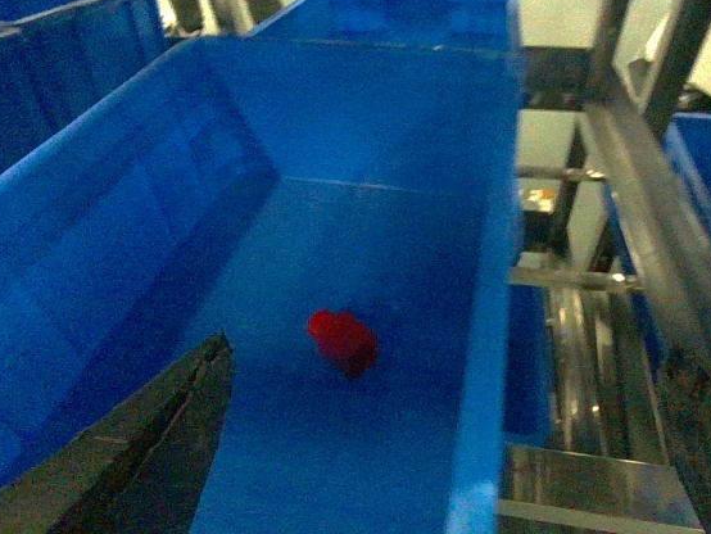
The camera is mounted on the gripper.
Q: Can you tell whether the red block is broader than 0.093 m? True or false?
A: False
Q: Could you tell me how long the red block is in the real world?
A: About 0.060 m
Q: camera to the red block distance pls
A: About 0.392 m
